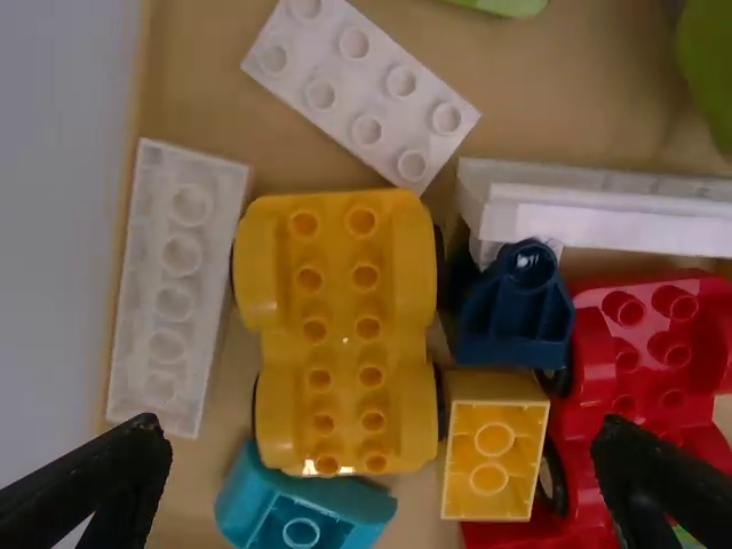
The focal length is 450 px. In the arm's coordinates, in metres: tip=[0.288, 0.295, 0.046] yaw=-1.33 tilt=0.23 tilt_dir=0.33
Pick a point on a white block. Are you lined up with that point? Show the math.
White block: pixel (318, 54)
Where the gripper would land: (381, 351)
Offset right in the image ≈ -0.018 m
Offset up in the image ≈ 0.090 m
Image right, in the arm's axes = (cos(yaw), sin(yaw)) = (cos(-1.33), sin(-1.33)) = (0.238, -0.971)
Image up, in the arm's axes = (-sin(yaw), cos(yaw)) = (0.971, 0.238)
Move = offset right × image right + offset up × image up = -0.018 × (0.238, -0.971) + 0.090 × (0.971, 0.238) = (0.083, 0.039) m
Target = tip + move = (0.288, 0.295) + (0.083, 0.039) = (0.371, 0.334) m
Distance to move = √(0.083² + 0.039²) = 0.092 m
Lined up (within 0.02 m)? 0.092 ≥ 0.02, so no
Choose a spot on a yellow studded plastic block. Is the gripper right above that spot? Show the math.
Yellow studded plastic block: pixel (336, 271)
Where the gripper would land: (381, 351)
Offset right in the image ≈ -0.013 m
Offset up in the image ≈ 0.026 m
Image right, in the arm's axes = (cos(yaw), sin(yaw)) = (cos(-1.33), sin(-1.33)) = (0.238, -0.971)
Image up, in the arm's axes = (-sin(yaw), cos(yaw)) = (0.971, 0.238)
Move = offset right × image right + offset up × image up = -0.013 × (0.238, -0.971) + 0.026 × (0.971, 0.238) = (0.022, 0.019) m
Target = tip + move = (0.288, 0.295) + (0.022, 0.019) = (0.310, 0.314) m
Distance to move = √(0.022² + 0.019²) = 0.029 m
Lined up (within 0.02 m)? 0.029 ≥ 0.02, so no
